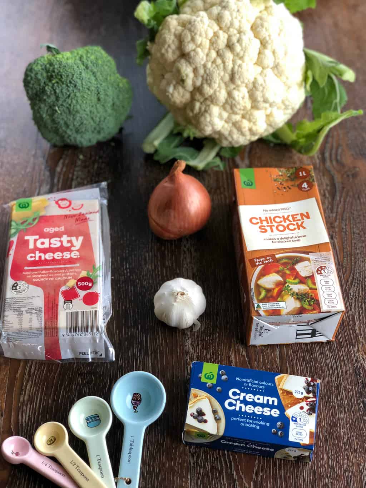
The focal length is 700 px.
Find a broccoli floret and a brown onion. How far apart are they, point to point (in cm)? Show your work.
Broccoli floret: at (77, 95), depth ≈ 83.1 cm
Brown onion: at (178, 205), depth ≈ 77.8 cm
Difference across the image ≈ 17.9 cm
Depth difference = 83.1 − 77.8 = 5.3 cm
Straight-line distance = √(difference across the image² + depth difference²) = √(17.9² + 5.3²) = 18.7 cm
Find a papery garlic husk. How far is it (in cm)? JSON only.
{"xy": [180, 303], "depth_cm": 73.4}
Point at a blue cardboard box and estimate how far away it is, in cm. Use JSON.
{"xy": [252, 412], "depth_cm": 67.0}
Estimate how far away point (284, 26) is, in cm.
81.0
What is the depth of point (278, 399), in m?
0.68
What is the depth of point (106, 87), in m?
0.85
